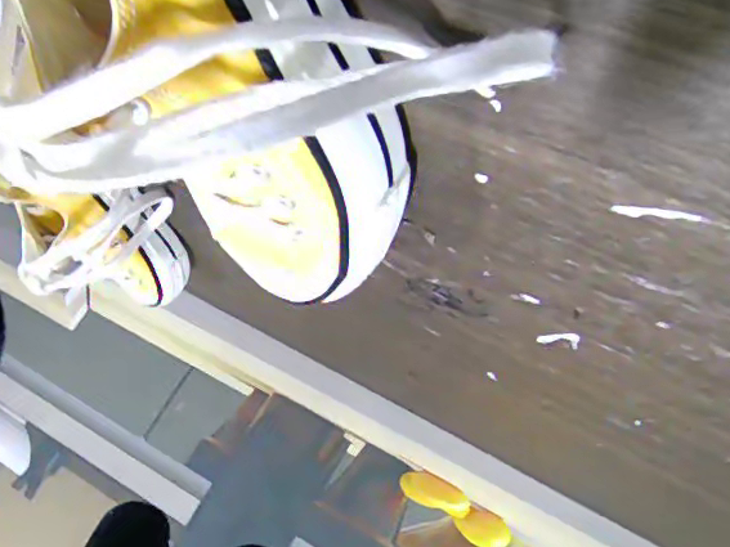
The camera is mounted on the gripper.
**Question:** Range to the point at <277, 362> in centimetres? Leave out the unit.
**Answer:** 61.1

**Question:** What's the distance to the point at <46, 104> from the camera position in centimetres? Leave out the unit.
**Answer:** 16.7

**Question:** Quick sanity check: the point at <607, 180> more than 50 cm out from the camera? (Y/N)
**Answer:** N

**Question:** How far back from the lens is the point at <206, 511> in centimetres? Leave out the unit.
**Answer:** 56.7

**Question:** please estimate depth for the point at <240, 538>
Answer in centimetres. Leave out the unit.
**Answer:** 55.5

**Question:** please estimate depth for the point at <317, 111>
Answer in centimetres. Leave out the unit.
**Answer:** 18.0

